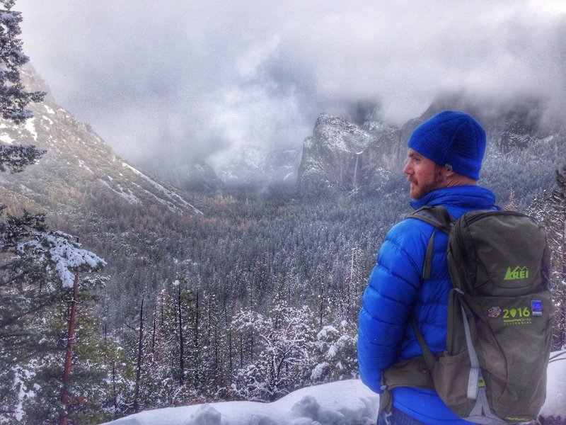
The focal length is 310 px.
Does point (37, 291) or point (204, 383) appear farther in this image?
point (204, 383)

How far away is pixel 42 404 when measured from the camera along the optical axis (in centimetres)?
871

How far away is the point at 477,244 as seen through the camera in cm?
161

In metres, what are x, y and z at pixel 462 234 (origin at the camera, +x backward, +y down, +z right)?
(-1.63, 0.12, 0.94)

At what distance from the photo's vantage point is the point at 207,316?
33125mm

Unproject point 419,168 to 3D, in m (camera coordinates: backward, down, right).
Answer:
(-2.10, -0.29, 0.92)

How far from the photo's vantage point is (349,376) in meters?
12.4

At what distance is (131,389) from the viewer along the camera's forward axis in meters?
18.0

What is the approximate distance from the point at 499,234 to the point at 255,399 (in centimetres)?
477

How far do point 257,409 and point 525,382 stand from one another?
10.4 ft

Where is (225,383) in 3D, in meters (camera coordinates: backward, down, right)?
(-24.17, 13.30, -4.49)

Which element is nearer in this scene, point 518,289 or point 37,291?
point 518,289

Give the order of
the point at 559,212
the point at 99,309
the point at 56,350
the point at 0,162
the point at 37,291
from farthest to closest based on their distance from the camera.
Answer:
the point at 99,309
the point at 559,212
the point at 56,350
the point at 37,291
the point at 0,162

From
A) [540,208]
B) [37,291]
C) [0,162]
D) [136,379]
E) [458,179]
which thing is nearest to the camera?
[458,179]

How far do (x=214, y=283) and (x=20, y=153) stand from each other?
245ft

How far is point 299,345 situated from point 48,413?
48.3ft

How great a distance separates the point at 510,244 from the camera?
1604mm

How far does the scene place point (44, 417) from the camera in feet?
28.1

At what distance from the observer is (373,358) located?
1968 millimetres

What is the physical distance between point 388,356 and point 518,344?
687 mm

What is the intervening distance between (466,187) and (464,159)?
189mm

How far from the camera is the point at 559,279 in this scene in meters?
13.2

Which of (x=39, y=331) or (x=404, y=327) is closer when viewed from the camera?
(x=404, y=327)
